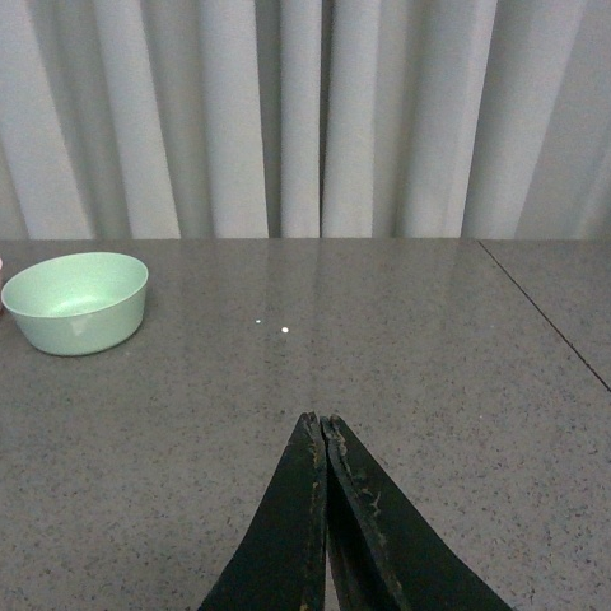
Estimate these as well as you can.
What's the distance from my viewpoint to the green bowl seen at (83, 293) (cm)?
Measured from the camera, the green bowl seen at (83, 293) is 47.8 cm away.

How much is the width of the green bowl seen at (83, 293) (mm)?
The estimated width of the green bowl seen at (83, 293) is 110 mm.

